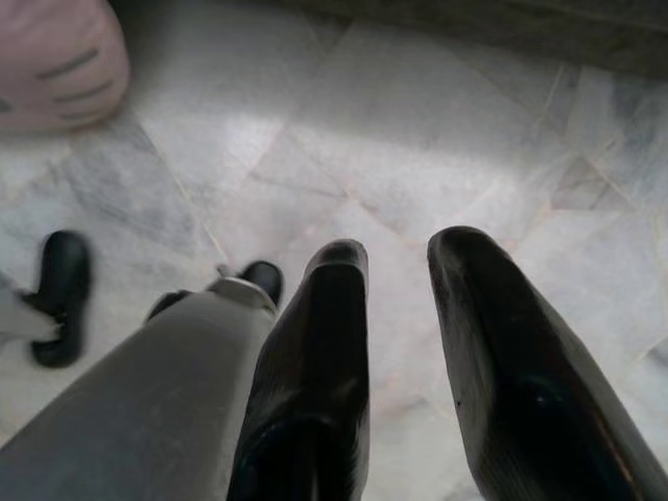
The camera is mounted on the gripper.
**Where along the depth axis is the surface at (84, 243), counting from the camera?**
About 0.62 m

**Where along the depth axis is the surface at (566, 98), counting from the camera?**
About 0.65 m

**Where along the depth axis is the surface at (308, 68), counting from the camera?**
About 0.64 m

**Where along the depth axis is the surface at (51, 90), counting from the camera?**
About 0.49 m

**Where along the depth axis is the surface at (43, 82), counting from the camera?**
About 0.47 m

